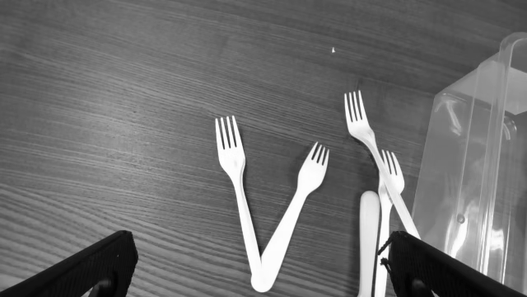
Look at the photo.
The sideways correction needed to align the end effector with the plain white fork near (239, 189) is twenty-four millimetres to the left.
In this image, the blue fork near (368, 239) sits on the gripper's right.
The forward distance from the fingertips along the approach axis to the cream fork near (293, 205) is one hundred forty-eight millimetres.
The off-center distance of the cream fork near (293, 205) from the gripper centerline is thirty millimetres to the right.
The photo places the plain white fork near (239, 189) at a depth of two hundred sixty-two millimetres.
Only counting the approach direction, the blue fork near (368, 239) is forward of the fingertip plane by one hundred thirty-one millimetres.
